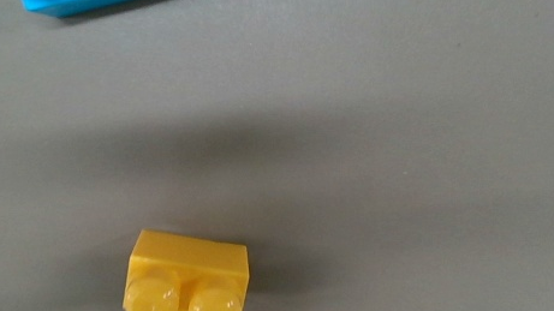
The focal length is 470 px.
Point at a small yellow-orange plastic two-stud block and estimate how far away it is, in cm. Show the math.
Location: (183, 276)
Opposite edges: (128, 275), (245, 294)
Size in pixels = √((245 - 128)² + (294 - 275)²) = 119 px
Physical size ≈ 6.1 cm
Distance = focal length · physical size / size in pixels = 470 · 6.1 / 119 = 24.1 cm
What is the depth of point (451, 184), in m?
0.272
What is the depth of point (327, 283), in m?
0.285
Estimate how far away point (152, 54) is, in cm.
24.8
